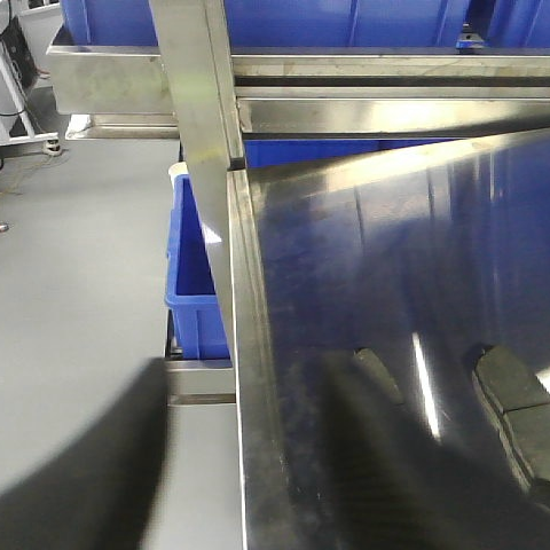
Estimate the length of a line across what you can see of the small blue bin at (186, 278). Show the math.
Physical size ~ 26.0 cm
Edge pixels: (171, 213), (204, 357)
Apparent size = sqrt((204 - 171)**2 + (357 - 213)**2) = 148 px
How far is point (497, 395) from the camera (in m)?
0.36
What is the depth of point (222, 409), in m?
1.26
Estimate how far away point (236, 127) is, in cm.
57.9
